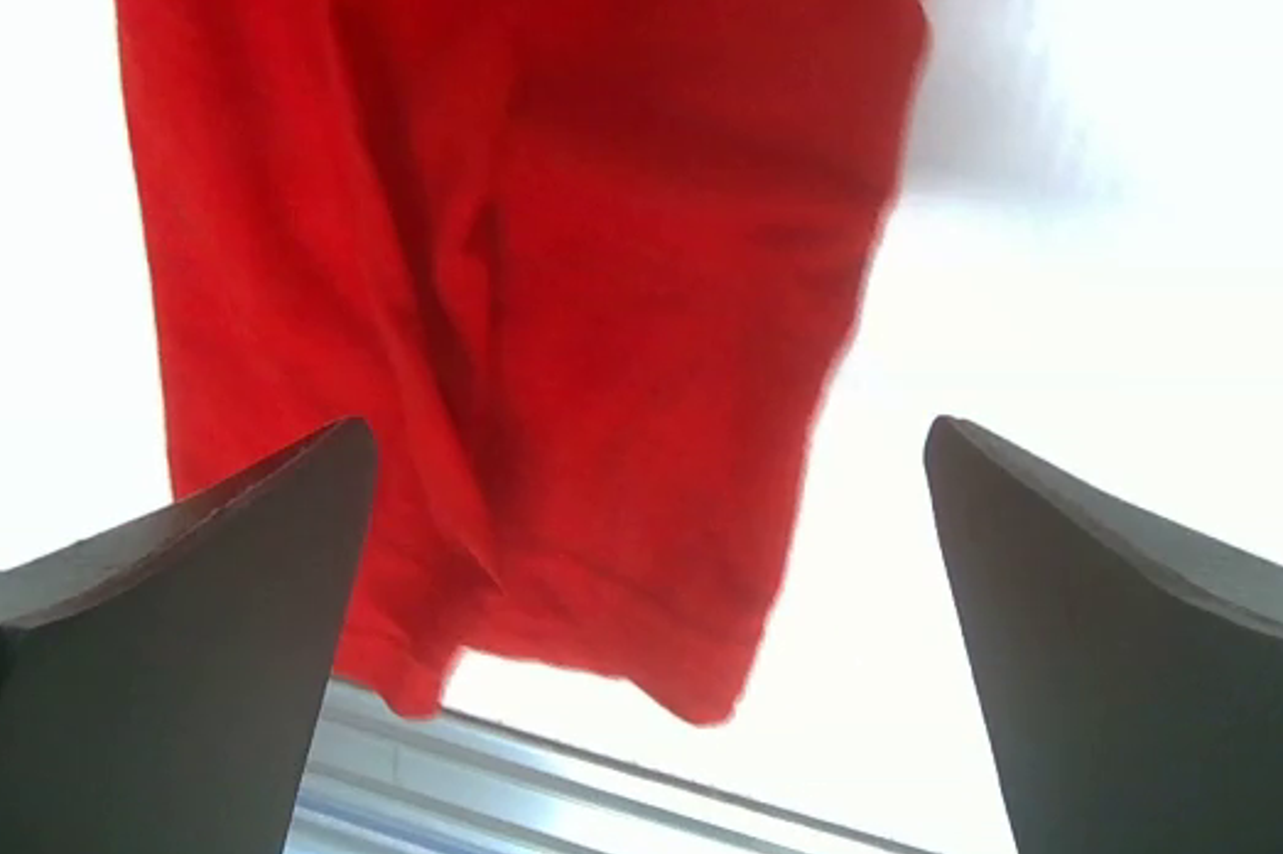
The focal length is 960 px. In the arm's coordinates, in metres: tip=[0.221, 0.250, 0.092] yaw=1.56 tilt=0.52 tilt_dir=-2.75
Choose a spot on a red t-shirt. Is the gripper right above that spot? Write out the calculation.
Red t-shirt: pixel (526, 165)
Spot straight below the gripper: (725, 260)
Error right in the picture ≈ -0.047 m
Error up in the picture ≈ 0.020 m
Picture right, in the arm's axes = (cos(yaw), sin(yaw)) = (cos(1.56), sin(1.56)) = (0.011, 1.000)
Picture up, in the arm's axes = (-sin(yaw), cos(yaw)) = (-1.000, 0.011)
Move = error right × picture right + error up × picture up = -0.047 × (0.011, 1.000) + 0.020 × (-1.000, 0.011) = (-0.021, -0.047) m
Goal = tip + move = (0.221, 0.250) + (-0.021, -0.047) = (0.200, 0.203) m
Distance to move = √((-0.021)² + (-0.047)²) = 0.051 m
Lined up (within 0.02 m)? 0.051 ≥ 0.02, so no
